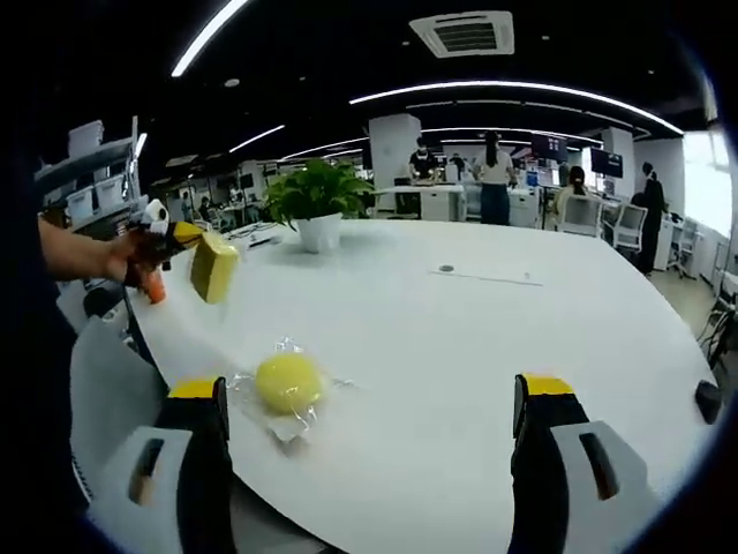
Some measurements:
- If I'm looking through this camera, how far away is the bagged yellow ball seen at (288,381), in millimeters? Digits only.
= 252
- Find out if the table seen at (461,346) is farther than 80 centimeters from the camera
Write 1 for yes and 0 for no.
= 0
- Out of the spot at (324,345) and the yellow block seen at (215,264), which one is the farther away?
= spot at (324,345)
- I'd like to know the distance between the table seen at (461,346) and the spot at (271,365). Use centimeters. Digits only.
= 27.2
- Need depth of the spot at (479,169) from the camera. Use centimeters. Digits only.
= 248.0
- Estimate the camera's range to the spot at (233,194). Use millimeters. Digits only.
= 5292
